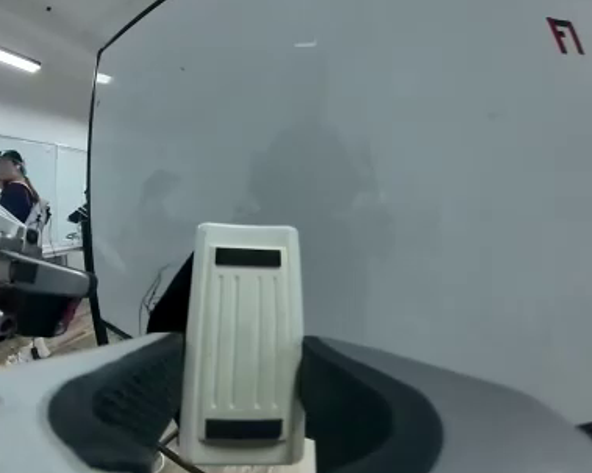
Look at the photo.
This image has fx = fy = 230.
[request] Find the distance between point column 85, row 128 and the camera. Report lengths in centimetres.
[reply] 313.1 centimetres
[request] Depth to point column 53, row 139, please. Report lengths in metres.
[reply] 2.514 metres
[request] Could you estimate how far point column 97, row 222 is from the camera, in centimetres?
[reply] 52.3 centimetres
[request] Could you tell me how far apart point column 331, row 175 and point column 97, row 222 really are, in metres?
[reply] 0.645 metres
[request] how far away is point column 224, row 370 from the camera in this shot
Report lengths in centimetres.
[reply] 8.7 centimetres
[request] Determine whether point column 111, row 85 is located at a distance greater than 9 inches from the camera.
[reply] yes
